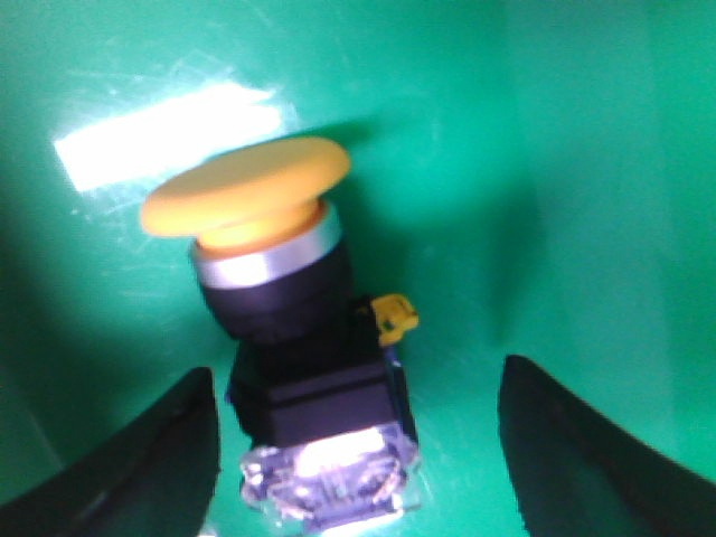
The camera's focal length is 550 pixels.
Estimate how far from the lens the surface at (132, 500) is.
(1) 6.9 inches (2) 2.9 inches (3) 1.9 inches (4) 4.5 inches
(2)
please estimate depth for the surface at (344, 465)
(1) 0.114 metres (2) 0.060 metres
(1)
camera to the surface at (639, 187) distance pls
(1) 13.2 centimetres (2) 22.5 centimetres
(1)
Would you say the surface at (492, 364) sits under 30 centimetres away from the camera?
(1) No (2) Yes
(2)
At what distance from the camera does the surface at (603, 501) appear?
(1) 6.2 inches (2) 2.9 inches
(2)
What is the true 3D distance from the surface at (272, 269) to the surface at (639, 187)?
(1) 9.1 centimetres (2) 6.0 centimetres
(1)
